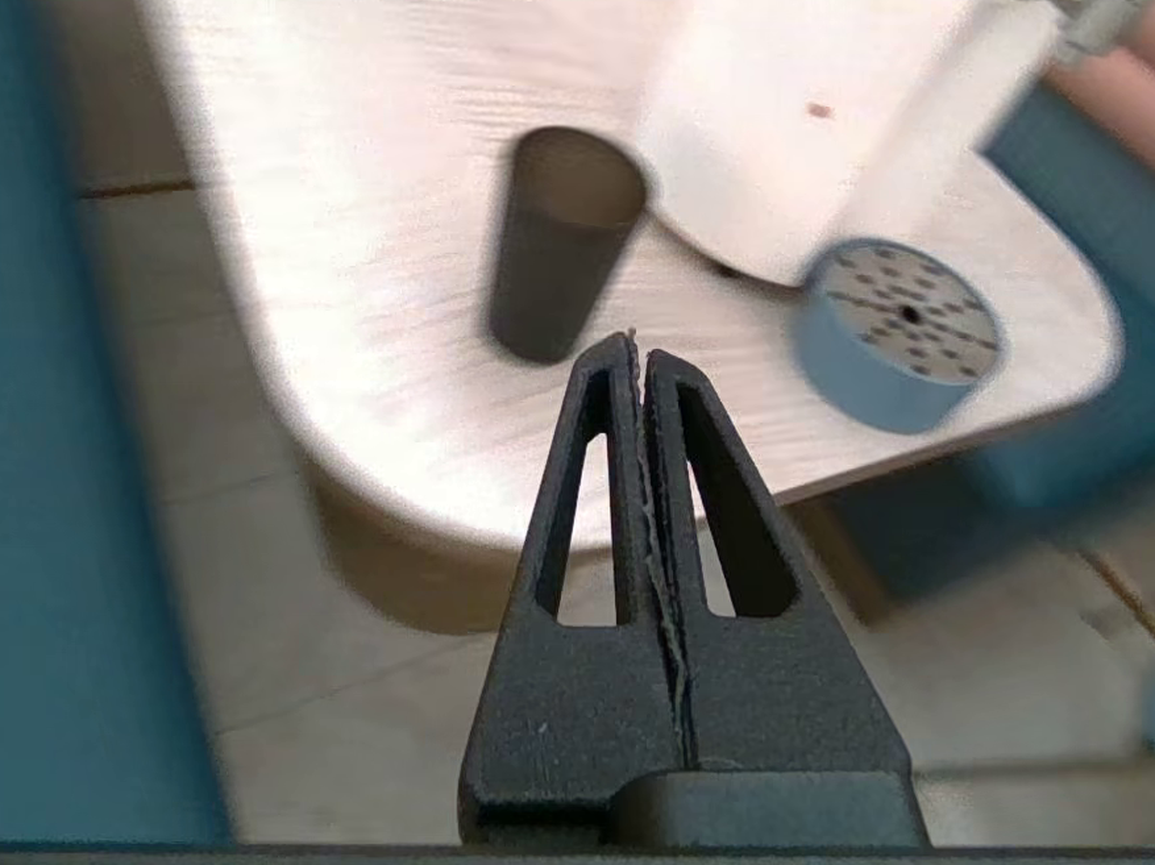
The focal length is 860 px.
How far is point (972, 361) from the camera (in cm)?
52.6
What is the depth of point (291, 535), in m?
1.20
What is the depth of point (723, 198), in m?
0.55
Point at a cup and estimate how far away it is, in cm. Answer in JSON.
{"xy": [559, 246], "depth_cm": 42.4}
